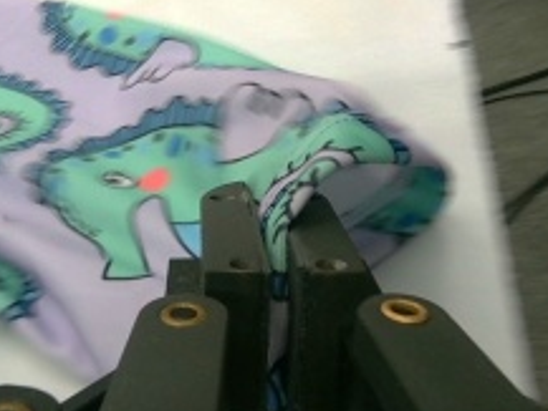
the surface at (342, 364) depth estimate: 3 inches
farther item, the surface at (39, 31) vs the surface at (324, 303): the surface at (39, 31)
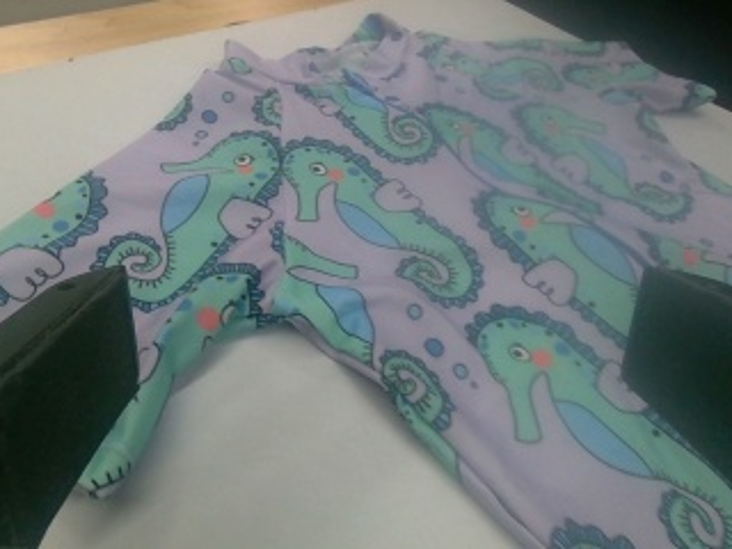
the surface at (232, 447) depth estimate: 6 inches
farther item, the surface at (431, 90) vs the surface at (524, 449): the surface at (431, 90)
